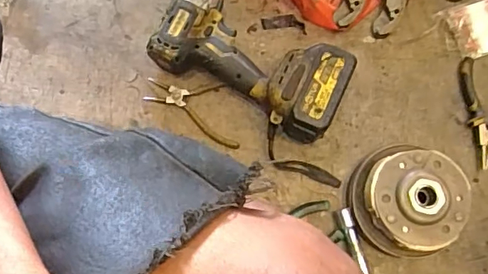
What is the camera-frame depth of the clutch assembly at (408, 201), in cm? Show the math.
Opposite edges: (345, 200), (471, 200)
Real size across the view ≈ 16.0 cm
Size in the image = 471 - 345 = 126 px
Focal length ≈ 500 px
Depth = focal length · real size / size in the image = 500 · 16.0 / 126 = 63.5 cm
